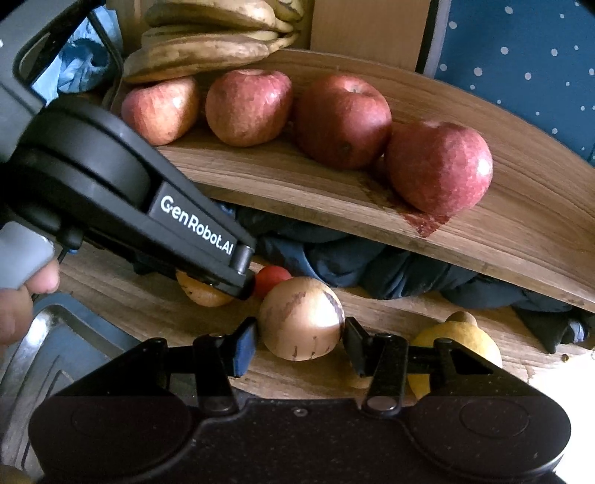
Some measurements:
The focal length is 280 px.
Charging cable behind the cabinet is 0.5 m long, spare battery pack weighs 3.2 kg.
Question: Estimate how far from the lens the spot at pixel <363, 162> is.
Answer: About 17.0 cm.

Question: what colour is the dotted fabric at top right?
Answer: It's blue with pale dots.

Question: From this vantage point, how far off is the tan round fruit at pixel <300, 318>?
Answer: About 12.3 cm.

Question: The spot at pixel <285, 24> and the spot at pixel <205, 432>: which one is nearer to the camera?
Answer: The spot at pixel <205, 432>.

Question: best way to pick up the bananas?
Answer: Grip them lightly near the stem end so the soft flesh doesn't bruise.

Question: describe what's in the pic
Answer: A gripper holds a round tan item below a curved wooden shelf with bananas and red fruit on it, with a metal tray to the left and dark cloth behind.

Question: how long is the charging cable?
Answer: 0.5 m

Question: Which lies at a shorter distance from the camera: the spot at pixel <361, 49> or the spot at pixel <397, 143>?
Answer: The spot at pixel <397, 143>.

